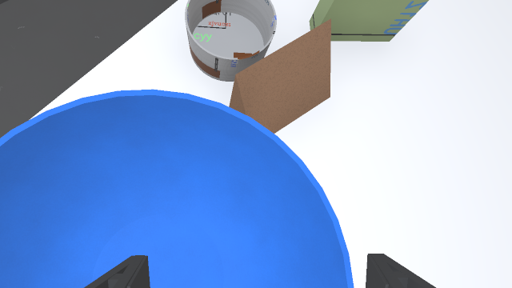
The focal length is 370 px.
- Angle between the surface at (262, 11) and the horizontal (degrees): 87°
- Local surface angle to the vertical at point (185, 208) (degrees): 74°
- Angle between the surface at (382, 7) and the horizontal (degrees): 90°
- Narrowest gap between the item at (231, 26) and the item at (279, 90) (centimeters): 1.1 cm
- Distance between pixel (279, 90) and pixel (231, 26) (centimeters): 7.3 cm
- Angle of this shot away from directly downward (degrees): 16°
